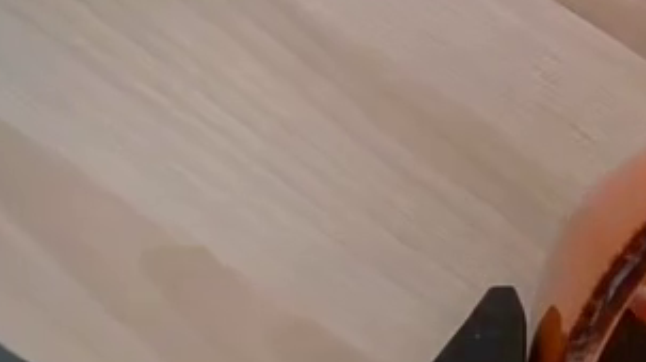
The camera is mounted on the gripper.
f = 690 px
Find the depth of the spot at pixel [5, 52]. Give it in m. 0.25
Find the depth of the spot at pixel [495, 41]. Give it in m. 0.20
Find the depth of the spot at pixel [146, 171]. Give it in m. 0.24
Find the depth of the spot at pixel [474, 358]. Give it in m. 0.08
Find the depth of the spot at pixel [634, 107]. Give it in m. 0.19
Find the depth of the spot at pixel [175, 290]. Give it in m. 0.25
